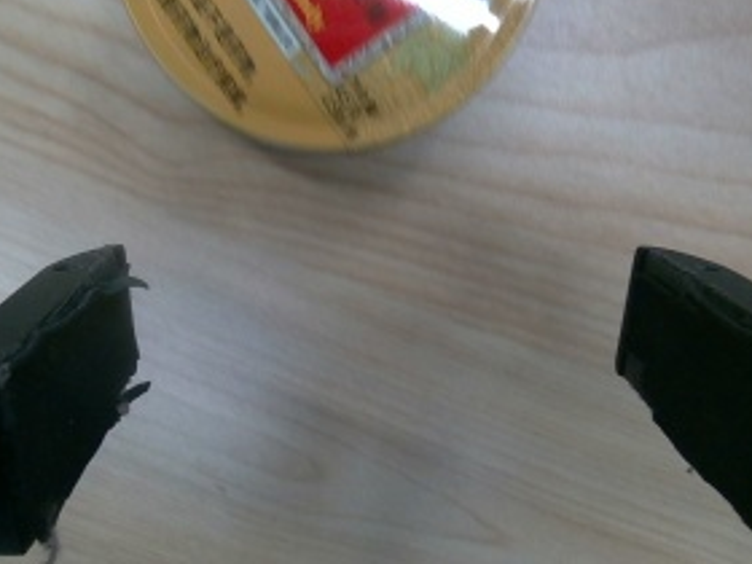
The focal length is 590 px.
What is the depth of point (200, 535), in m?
0.141
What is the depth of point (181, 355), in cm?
13.0
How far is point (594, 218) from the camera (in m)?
0.125
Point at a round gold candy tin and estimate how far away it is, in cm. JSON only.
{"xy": [331, 28], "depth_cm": 9.3}
